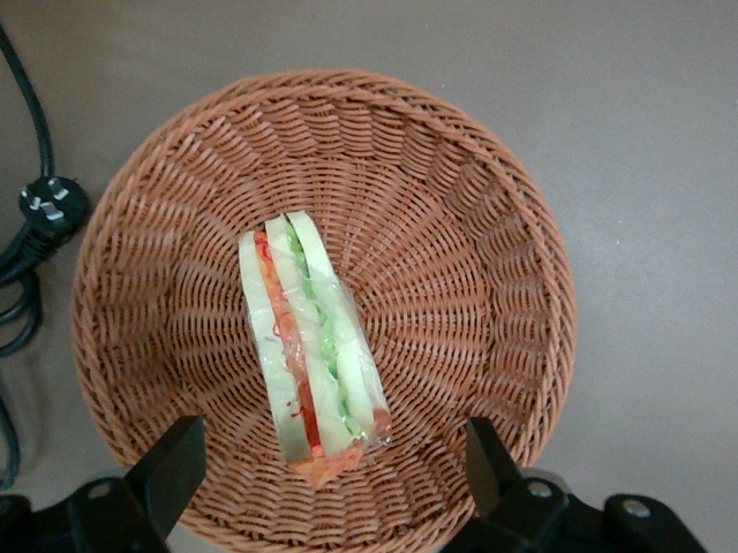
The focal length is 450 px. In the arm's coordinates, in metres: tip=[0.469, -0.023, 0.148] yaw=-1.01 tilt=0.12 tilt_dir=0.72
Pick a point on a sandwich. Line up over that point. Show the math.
Sandwich: at (308, 345)
Where the gripper would land: (347, 393)
Offset right in the image ≈ -0.021 m
Offset up in the image ≈ 0.020 m
Image right, in the arm's axes = (cos(yaw), sin(yaw)) = (cos(-1.01), sin(-1.01)) = (0.532, -0.847)
Image up, in the arm's axes = (-sin(yaw), cos(yaw)) = (0.847, 0.532)
Move = offset right × image right + offset up × image up = -0.021 × (0.532, -0.847) + 0.020 × (0.847, 0.532) = (0.006, 0.028) m
New position = tip + move = (0.469, -0.023) + (0.006, 0.028) = (0.475, 0.005) m
Length of the move = √(0.006² + 0.028²) = 0.029 m
Lined up before moving (within 0.02 m)? 0.029 ≥ 0.02, so no
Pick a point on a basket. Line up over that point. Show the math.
Basket: at (484, 230)
Where the gripper would land: (347, 393)
Offset right in the image ≈ 0.081 m
Offset up in the image ≈ 0.079 m
Image right, in the arm's axes = (cos(yaw), sin(yaw)) = (cos(-1.01), sin(-1.01)) = (0.532, -0.847)
Image up, in the arm's axes = (-sin(yaw), cos(yaw)) = (0.847, 0.532)
Move = offset right × image right + offset up × image up = 0.081 × (0.532, -0.847) + 0.079 × (0.847, 0.532) = (0.110, -0.027) m
New position = tip + move = (0.469, -0.023) + (0.110, -0.027) = (0.579, -0.050) m
Length of the move = √(0.110² + (-0.027)²) = 0.113 m
Lined up before moving (within 0.02 m)? 0.113 ≥ 0.02, so no
